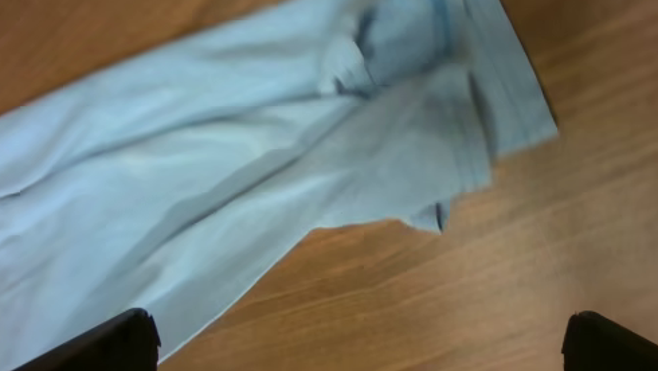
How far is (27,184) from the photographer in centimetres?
35.3

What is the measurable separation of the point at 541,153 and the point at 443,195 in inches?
2.32

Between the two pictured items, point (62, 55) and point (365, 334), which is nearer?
point (62, 55)

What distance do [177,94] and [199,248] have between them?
4.64 inches

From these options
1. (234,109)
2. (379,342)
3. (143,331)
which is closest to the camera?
(143,331)

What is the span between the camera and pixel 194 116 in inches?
10.98

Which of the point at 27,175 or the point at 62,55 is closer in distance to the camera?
the point at 62,55

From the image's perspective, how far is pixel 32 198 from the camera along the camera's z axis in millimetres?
360

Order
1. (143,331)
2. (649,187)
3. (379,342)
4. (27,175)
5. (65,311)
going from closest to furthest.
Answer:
(143,331) < (649,187) < (379,342) < (27,175) < (65,311)

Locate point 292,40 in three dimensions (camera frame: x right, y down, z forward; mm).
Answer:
(-20, -79, 238)

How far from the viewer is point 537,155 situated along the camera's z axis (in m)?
0.227

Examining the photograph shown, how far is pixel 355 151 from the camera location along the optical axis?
0.846 ft

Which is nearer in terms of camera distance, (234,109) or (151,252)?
(234,109)

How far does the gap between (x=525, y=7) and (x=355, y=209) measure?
0.148 meters

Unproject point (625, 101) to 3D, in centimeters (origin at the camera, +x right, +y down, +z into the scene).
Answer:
(14.6, -4.1, 20.2)

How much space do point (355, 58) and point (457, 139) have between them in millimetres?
71

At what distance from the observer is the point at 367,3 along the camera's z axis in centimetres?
21.7

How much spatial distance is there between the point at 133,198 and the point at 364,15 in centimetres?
21.6

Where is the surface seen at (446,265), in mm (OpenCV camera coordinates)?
(76, 51, 277)

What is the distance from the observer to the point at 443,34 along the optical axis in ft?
0.696

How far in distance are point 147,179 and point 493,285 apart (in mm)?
247

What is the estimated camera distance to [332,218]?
0.936 ft

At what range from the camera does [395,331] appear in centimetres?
31.7
